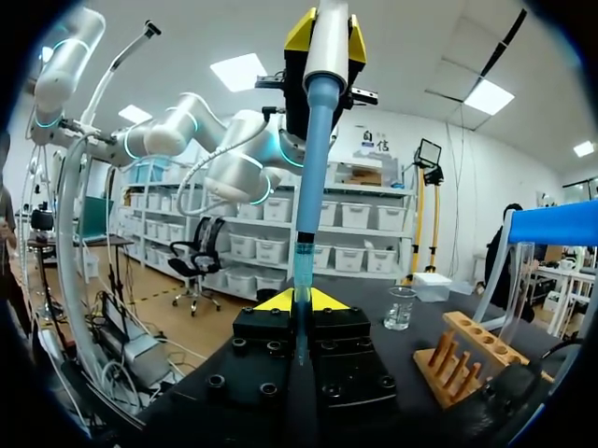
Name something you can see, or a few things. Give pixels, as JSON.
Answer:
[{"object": "glass beaker", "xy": [399, 308]}, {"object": "rack", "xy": [462, 359]}]

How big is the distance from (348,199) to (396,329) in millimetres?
2014

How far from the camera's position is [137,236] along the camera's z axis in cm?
255.1

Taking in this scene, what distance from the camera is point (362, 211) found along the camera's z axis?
5.927 feet

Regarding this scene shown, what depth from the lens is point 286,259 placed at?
203.0 centimetres

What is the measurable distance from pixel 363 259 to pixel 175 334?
1846 mm

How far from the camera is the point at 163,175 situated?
8.061ft

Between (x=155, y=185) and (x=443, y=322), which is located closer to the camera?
(x=443, y=322)

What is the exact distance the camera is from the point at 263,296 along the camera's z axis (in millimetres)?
1773

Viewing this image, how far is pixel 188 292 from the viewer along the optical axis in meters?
1.89

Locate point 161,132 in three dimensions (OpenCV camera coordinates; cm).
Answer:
(-36.2, -22.0, 37.2)

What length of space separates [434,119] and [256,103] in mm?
2627

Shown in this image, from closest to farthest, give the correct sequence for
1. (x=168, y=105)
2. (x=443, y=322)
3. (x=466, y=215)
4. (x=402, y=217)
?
(x=443, y=322), (x=402, y=217), (x=466, y=215), (x=168, y=105)

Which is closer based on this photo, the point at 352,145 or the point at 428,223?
the point at 428,223

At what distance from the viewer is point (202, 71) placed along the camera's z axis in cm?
167.0

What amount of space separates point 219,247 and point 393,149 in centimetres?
245.3

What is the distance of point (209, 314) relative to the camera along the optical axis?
1.61 metres

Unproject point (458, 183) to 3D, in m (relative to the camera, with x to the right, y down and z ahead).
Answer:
(2.105, -0.471, 2.030)
